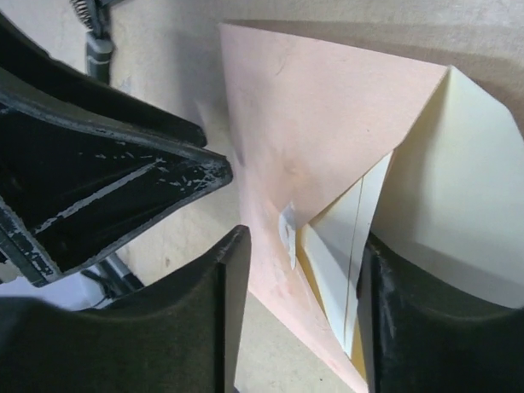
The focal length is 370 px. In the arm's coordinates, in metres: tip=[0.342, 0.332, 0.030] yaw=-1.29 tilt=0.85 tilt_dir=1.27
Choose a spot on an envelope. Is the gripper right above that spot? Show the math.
Envelope: at (312, 129)
Where the gripper would land: (314, 250)
Error right in the image ≈ -0.006 m
Error up in the image ≈ 0.050 m
Image right, in the arm's axes = (cos(yaw), sin(yaw)) = (cos(-1.29), sin(-1.29)) = (0.277, -0.961)
Image up, in the arm's axes = (-sin(yaw), cos(yaw)) = (0.961, 0.277)
Move = error right · image right + error up · image up = -0.006 · (0.277, -0.961) + 0.050 · (0.961, 0.277) = (0.046, 0.020) m
Target = tip + move = (0.342, 0.332) + (0.046, 0.020) = (0.388, 0.352) m
Length of the move = √(0.046² + 0.020²) = 0.050 m
Lined up (within 0.02 m)? 0.050 ≥ 0.02, so no
